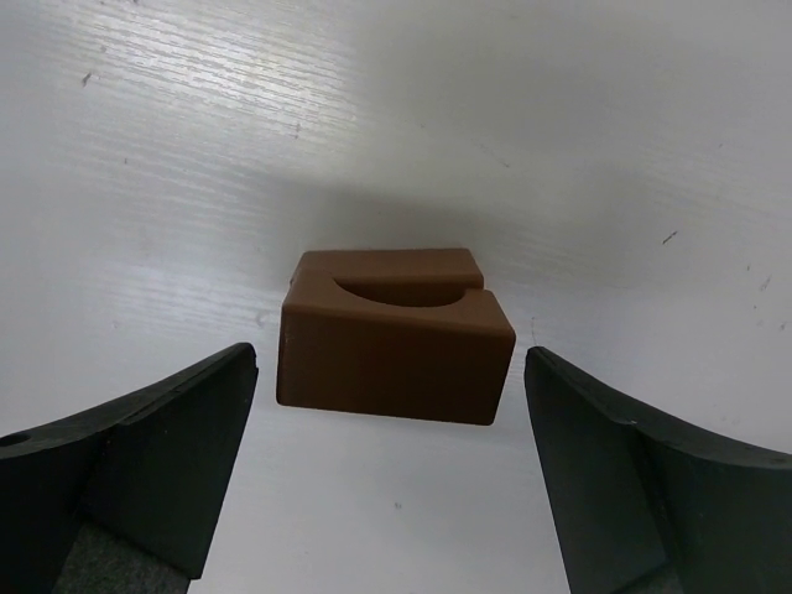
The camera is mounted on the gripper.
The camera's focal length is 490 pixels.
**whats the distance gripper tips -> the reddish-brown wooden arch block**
1.1 in

